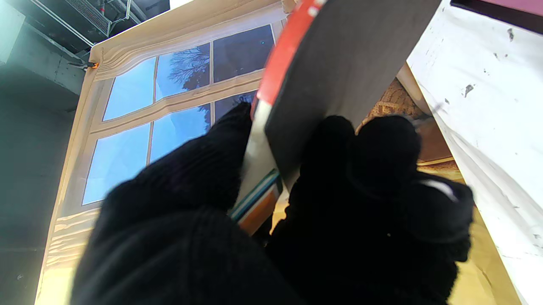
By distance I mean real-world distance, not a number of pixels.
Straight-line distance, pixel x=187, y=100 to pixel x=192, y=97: 0.018 metres.
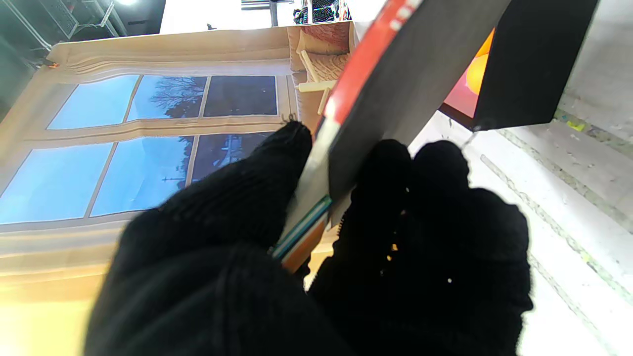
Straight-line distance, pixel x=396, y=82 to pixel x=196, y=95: 0.892 metres.
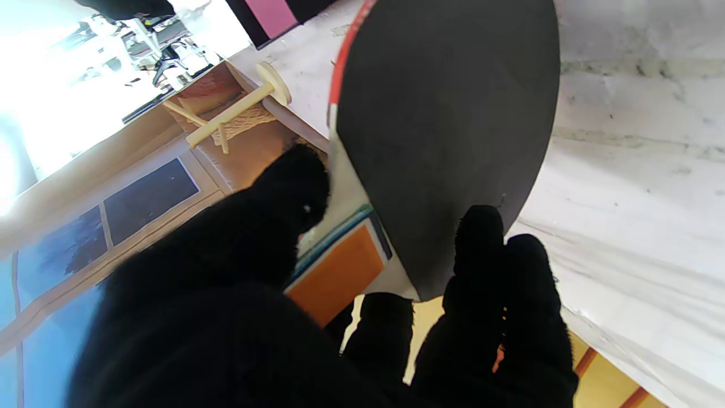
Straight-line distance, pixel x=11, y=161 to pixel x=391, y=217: 5.115 metres.
